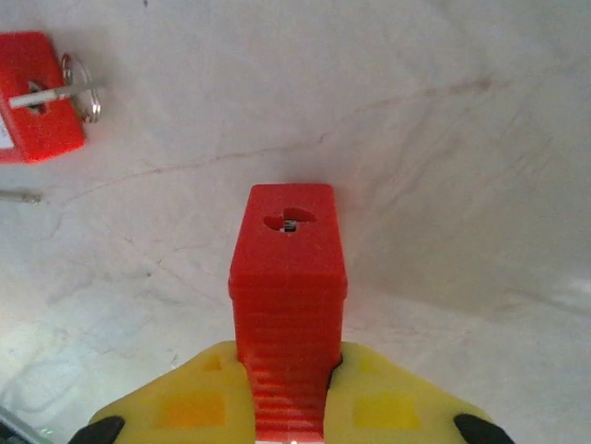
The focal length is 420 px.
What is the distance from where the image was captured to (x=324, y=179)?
0.103 metres

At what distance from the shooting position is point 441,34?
7.7cm

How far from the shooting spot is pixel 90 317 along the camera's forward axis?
202mm

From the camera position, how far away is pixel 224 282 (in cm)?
13.9

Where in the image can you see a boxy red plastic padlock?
(288, 286)

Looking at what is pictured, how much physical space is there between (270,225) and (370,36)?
0.142 ft

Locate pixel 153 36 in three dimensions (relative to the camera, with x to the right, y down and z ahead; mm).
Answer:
(-38, -50, 109)

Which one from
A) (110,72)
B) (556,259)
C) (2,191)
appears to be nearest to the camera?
(556,259)

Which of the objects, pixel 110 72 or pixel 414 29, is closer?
pixel 414 29

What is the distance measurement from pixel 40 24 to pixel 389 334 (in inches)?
5.64

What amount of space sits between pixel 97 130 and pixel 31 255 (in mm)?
108

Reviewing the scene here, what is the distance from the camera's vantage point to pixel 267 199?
95 mm

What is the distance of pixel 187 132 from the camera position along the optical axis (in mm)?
118

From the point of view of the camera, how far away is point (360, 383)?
0.074m

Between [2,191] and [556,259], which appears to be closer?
[556,259]

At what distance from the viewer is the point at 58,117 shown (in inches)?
5.17

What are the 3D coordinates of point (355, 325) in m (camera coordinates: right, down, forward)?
(0.017, 0.029, 0.118)

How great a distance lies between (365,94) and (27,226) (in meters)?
0.181
